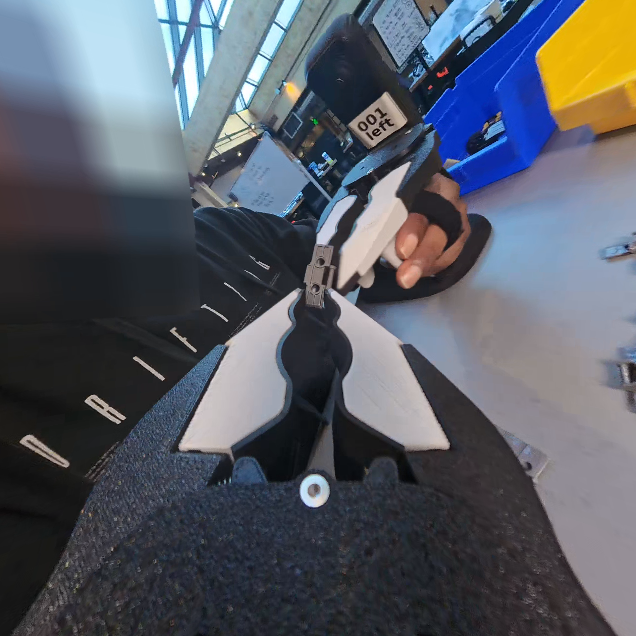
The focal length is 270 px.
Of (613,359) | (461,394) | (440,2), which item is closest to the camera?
(461,394)

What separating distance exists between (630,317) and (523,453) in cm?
9.9

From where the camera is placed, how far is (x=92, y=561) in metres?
0.046

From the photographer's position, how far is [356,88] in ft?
0.628

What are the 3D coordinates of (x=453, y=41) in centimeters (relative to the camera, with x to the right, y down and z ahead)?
(90.2, -184.1, 177.9)

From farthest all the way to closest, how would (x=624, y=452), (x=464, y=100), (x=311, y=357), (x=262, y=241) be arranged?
(x=464, y=100) > (x=262, y=241) > (x=311, y=357) > (x=624, y=452)

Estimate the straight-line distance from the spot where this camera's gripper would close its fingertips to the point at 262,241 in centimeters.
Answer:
28.2

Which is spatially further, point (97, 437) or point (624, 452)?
point (97, 437)

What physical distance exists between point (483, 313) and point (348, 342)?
0.628 feet

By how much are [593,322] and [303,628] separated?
0.218 m

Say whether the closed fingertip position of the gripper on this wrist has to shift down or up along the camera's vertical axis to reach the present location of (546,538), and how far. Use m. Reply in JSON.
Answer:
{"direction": "down", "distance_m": 0.055}

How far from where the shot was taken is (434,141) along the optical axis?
0.172 metres

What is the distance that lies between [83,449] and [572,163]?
516mm

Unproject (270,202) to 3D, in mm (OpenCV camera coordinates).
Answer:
(-527, -1271, 2939)

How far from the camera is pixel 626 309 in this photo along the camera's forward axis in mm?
156

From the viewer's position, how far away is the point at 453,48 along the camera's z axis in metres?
1.804

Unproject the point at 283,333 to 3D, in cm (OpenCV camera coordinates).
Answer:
(-1.3, 0.6, 10.0)

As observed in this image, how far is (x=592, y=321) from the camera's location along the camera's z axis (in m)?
0.165

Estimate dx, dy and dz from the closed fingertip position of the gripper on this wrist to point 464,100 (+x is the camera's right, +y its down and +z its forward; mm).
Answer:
(282, -404, 360)

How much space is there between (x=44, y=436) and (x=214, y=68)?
6.025 meters

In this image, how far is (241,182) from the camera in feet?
9.345

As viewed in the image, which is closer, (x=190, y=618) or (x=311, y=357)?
(x=190, y=618)

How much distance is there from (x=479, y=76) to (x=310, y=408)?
2.129 ft

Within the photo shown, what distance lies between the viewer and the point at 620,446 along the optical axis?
123 millimetres

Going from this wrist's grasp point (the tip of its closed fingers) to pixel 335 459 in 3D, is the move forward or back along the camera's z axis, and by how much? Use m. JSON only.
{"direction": "forward", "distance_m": 0.095}

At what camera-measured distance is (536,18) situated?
39.7 cm

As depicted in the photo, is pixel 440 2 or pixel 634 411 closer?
pixel 634 411
